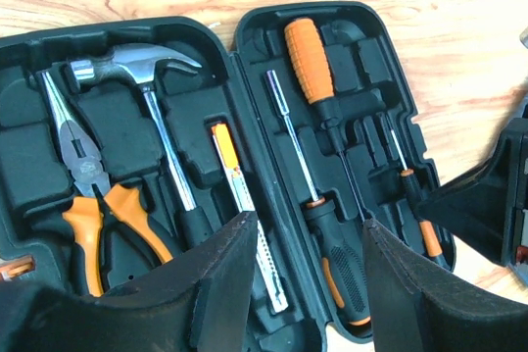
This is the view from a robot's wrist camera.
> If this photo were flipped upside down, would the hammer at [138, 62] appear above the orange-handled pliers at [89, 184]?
No
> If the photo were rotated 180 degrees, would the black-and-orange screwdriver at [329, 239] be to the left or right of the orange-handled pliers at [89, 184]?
Left
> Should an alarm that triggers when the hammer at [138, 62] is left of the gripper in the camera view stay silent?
No
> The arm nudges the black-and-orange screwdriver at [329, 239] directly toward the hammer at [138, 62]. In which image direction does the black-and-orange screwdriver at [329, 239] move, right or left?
Left
